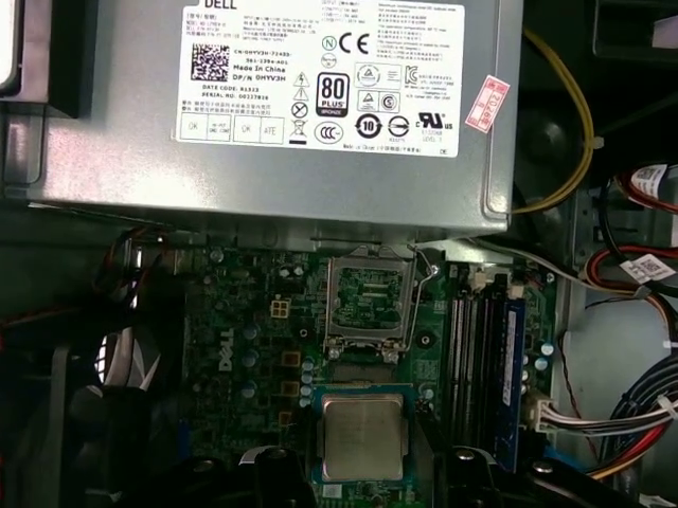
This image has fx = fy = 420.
<question>I need to know: is the fan at pixel (128, 365) over 4.4 inches from the camera?</question>
<answer>Yes</answer>
<question>In this image, which is closer: the point at (239, 359) or the point at (51, 251)?</question>
<answer>point at (51, 251)</answer>
<question>Can you tell me which is farther away, the point at (420, 179) or the point at (213, 448)?</question>
<answer>point at (213, 448)</answer>
<question>How far away from the viewer does the point at (14, 340) sit? [inches] Digits only.</question>
<answer>4.7</answer>
<question>Quick one: depth of the point at (369, 378)? [inches] Digits only.</question>
<answer>10.1</answer>
<question>Tell me how far into the scene the point at (489, 331) sits, measured from the camera. [inches] Digits only.</question>
<answer>10.0</answer>
<question>Next, the distance between the point at (51, 251) and the fan at pixel (128, 365). [inches] Digits only.</question>
<answer>2.1</answer>
<question>distance the point at (420, 179) and the point at (14, 340)
[inches] Digits only.</question>
<answer>4.9</answer>
